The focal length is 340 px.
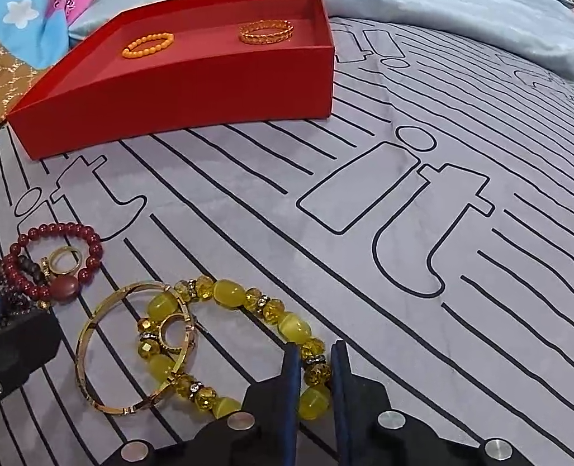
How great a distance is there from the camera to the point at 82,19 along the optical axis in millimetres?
403

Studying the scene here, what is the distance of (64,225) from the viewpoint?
0.170m

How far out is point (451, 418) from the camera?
0.103 metres

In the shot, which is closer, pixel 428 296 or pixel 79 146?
pixel 428 296

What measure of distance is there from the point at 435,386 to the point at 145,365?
11.5cm

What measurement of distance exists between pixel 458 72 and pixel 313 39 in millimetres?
142

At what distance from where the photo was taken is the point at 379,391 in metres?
0.088

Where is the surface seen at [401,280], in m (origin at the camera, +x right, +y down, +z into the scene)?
(0.049, 0.020, 0.141)

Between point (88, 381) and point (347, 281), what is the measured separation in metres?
0.121

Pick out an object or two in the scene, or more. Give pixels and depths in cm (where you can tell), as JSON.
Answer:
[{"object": "orange bead bracelet", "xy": [148, 45]}, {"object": "dark red bead bracelet", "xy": [58, 232]}, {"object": "gold band", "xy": [266, 31]}, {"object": "gold bangle", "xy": [92, 341]}, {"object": "grey striped sheet", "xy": [427, 229], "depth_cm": 15.6}, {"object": "yellow bead bracelet", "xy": [226, 296]}]

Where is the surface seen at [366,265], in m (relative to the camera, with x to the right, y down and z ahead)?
(0.034, 0.014, 0.146)

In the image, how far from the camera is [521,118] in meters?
0.220

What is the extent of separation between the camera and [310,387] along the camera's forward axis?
11.6 cm

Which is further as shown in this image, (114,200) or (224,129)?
(224,129)

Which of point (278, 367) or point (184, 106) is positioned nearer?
point (278, 367)

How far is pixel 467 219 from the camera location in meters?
0.158

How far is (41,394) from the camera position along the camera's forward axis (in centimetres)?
11.7

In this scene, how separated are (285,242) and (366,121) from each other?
107 mm
